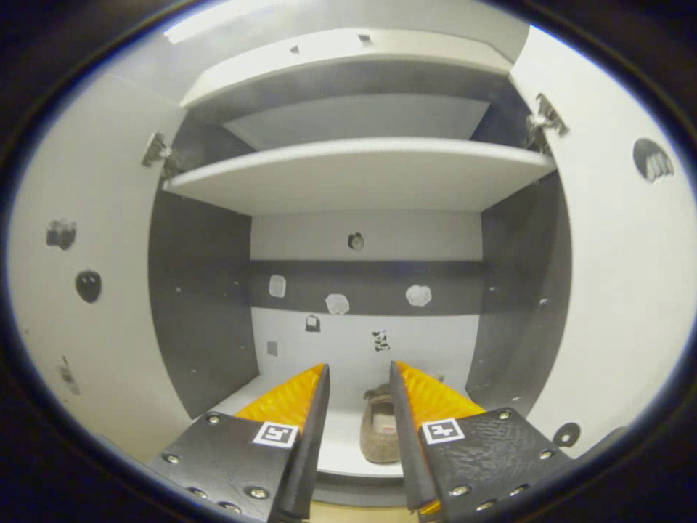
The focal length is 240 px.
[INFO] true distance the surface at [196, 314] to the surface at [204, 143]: 33 cm.
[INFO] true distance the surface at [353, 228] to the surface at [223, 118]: 35 cm.
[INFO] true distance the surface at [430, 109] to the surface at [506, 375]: 49 cm.
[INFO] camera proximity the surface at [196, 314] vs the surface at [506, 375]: The surface at [506, 375].
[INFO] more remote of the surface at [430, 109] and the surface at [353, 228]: The surface at [353, 228].
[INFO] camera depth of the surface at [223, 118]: 29 cm.
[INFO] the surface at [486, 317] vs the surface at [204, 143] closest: The surface at [204, 143].
